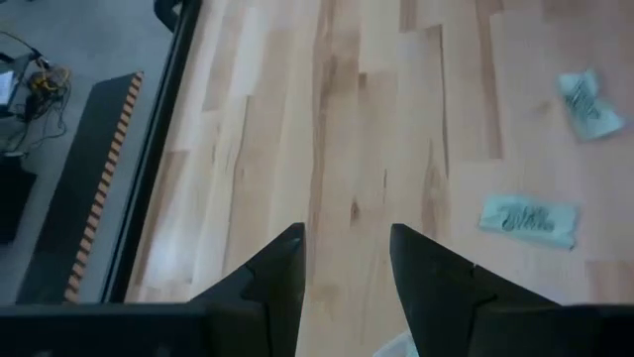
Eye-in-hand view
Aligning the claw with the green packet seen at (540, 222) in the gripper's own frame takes 6.0 in to the right and 2.1 in down.
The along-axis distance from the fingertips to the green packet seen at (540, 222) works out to 4.6 in.
